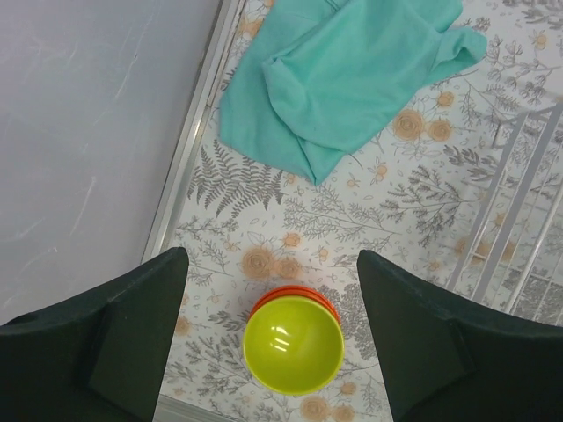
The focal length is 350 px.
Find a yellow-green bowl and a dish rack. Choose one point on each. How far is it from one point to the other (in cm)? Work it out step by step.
Yellow-green bowl: pixel (294, 338), depth ≈ 42.8 cm
Dish rack: pixel (508, 267), depth ≈ 43.9 cm
Gap in the image plane ≈ 29.0 cm
Depth gap = 43.9 − 42.8 = 1.1 cm
Distance = √(gap in the image plane² + depth gap²) = √(29.0² + 1.1²) = 29.0 cm
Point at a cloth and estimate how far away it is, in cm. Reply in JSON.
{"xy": [329, 69], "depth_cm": 41.7}
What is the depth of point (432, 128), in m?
0.44
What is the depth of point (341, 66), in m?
0.41
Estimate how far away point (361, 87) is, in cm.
41.3
